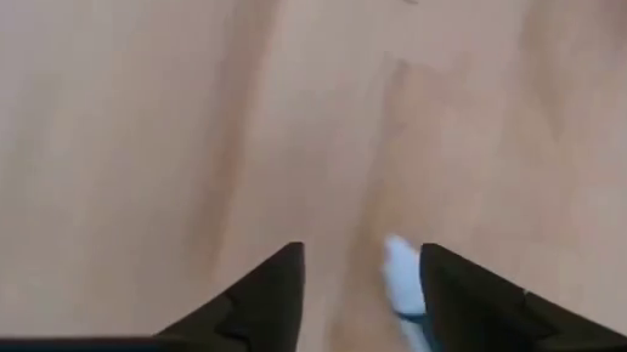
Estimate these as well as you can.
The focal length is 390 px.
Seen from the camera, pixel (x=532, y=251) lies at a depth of 154 mm.
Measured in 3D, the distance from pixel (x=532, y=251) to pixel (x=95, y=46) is 178 mm.
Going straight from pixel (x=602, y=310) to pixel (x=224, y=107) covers 175 mm.
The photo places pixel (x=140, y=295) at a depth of 136 mm.
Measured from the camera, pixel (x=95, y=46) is 133 mm away.
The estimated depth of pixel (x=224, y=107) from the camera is 138 mm.
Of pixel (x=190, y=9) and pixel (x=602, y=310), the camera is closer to pixel (x=190, y=9).
